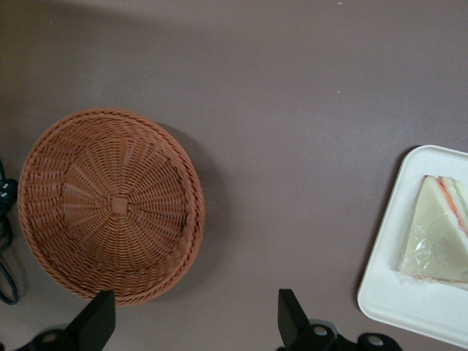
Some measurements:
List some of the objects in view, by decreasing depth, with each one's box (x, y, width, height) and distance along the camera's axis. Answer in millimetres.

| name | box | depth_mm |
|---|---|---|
| brown wicker basket | [18, 109, 187, 197] | 450 |
| white rectangular tray | [358, 146, 110, 202] | 407 |
| wrapped sandwich | [399, 176, 69, 108] | 394 |

